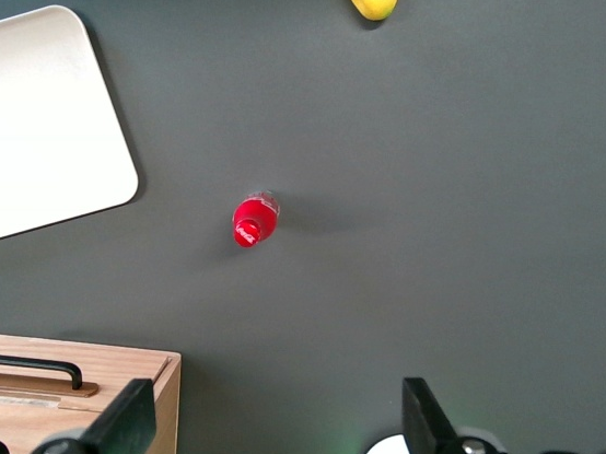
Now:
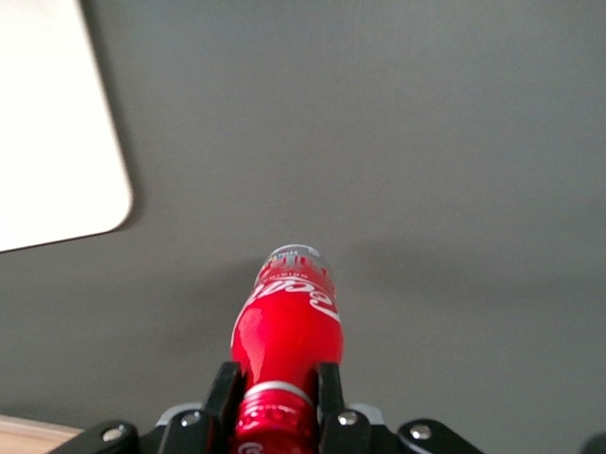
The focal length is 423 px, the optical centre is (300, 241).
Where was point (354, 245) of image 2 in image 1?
[290, 201]
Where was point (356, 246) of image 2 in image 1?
[291, 201]
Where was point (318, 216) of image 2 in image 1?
[264, 182]
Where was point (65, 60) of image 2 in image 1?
[88, 92]
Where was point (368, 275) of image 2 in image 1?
[301, 220]
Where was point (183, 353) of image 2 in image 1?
[181, 285]
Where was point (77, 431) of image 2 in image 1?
[112, 345]
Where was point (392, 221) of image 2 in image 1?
[313, 182]
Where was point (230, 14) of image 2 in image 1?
[193, 54]
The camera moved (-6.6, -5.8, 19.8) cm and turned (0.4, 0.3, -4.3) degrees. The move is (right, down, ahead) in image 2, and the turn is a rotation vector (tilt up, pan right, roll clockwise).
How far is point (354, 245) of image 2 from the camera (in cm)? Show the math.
Match in image 1: (290, 201)
Lens distortion: small
With the camera's turn undone = (290, 201) rotated by (-0.4, -0.3, 4.3) degrees = (291, 203)
Shift in x = 291 - 354 = -63 px
Pixels from centre = 291 - 300 = -9 px
Depth = (focal length × move right - pixels from centre × move ahead) / shift = (423 × (-6.6) - (-9) × 19.8) / (-63) = (-2791.8 - (-178.2)) / (-63) = -2613.6 / (-63) = 41.5 cm
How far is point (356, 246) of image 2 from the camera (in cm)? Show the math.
Match in image 1: (291, 201)
Lens distortion: small
With the camera's turn undone = (291, 201) rotated by (-0.4, -0.3, 4.3) degrees = (292, 203)
Shift in x = 292 - 356 = -64 px
Pixels from centre = 292 - 300 = -8 px
Depth = (focal length × move right - pixels from centre × move ahead) / shift = (423 × (-6.6) - (-8) × 19.8) / (-64) = (-2791.8 - (-158.4)) / (-64) = -2633.4 / (-64) = 41.1 cm
